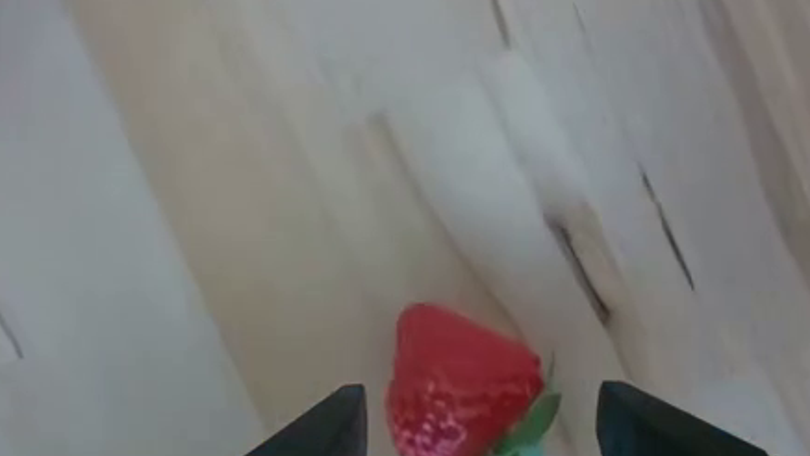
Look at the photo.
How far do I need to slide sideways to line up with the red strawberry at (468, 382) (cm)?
Maybe 0.3 centimetres left.
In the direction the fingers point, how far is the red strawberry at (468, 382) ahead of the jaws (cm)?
Around 0.7 centimetres to go.
